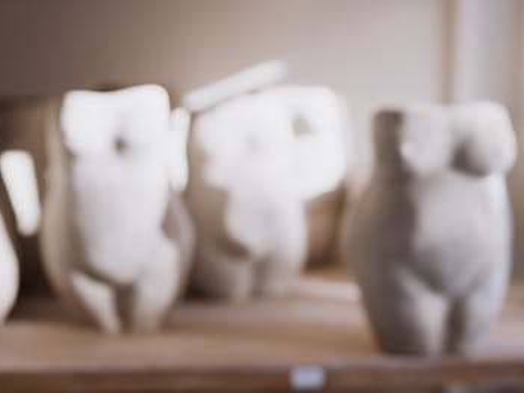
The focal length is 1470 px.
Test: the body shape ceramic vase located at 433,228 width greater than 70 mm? yep
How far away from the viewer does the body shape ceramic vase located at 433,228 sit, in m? about 1.036 m
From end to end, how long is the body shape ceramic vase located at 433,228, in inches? about 6.9 in
